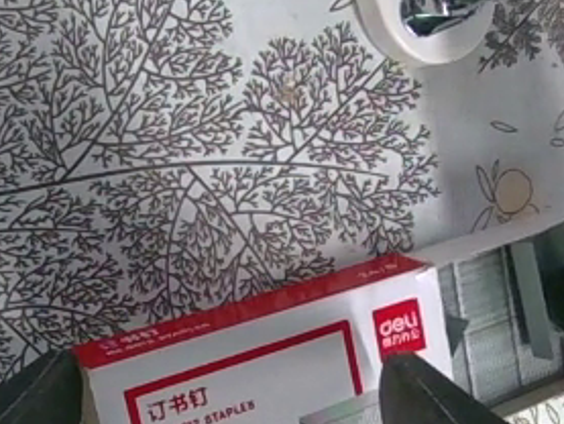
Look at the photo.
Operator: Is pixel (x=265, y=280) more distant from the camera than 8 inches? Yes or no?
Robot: no
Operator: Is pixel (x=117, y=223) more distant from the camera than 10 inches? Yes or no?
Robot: no
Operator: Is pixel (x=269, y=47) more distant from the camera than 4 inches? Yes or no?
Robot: yes
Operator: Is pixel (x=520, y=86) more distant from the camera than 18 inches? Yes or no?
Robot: no
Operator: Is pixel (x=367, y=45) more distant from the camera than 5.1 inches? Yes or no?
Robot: yes
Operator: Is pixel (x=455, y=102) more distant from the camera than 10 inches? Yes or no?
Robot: no
